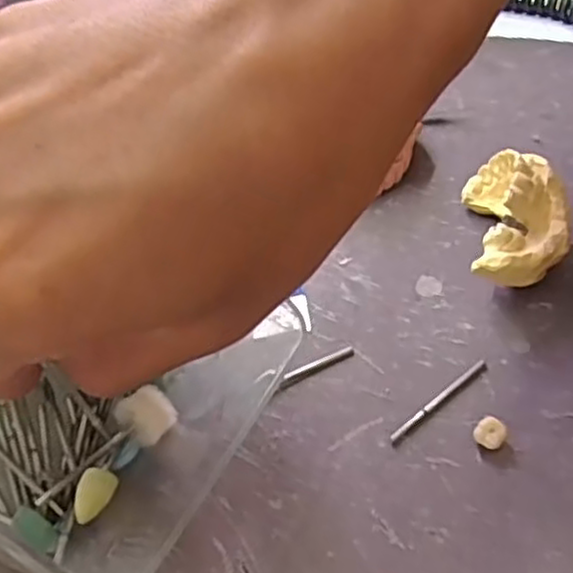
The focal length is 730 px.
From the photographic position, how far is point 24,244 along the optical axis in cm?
13.7

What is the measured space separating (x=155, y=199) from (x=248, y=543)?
11.7 cm

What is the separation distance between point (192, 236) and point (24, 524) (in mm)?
114

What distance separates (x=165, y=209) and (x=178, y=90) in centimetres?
2.3

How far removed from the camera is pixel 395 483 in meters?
0.218

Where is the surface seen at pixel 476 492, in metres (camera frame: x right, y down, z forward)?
(0.057, 0.061, 0.212)

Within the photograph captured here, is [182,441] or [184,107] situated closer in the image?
[184,107]

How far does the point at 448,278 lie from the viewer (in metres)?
0.277

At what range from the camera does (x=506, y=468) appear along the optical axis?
21.6 cm

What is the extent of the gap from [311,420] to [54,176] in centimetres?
12.9

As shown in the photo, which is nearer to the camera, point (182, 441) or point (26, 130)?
point (26, 130)

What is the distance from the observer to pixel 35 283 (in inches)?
5.41

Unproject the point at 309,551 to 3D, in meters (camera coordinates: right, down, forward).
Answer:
(0.007, 0.075, 0.208)

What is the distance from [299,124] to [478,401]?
0.132 meters

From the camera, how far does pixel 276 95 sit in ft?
0.451

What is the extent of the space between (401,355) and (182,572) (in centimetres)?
9.9

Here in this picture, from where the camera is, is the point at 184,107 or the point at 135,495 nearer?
the point at 184,107

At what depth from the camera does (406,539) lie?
205 mm

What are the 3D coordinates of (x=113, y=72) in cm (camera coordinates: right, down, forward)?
(-3.2, -4.1, 14.3)

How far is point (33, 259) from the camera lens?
0.137 m

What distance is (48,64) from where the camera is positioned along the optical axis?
0.146 m
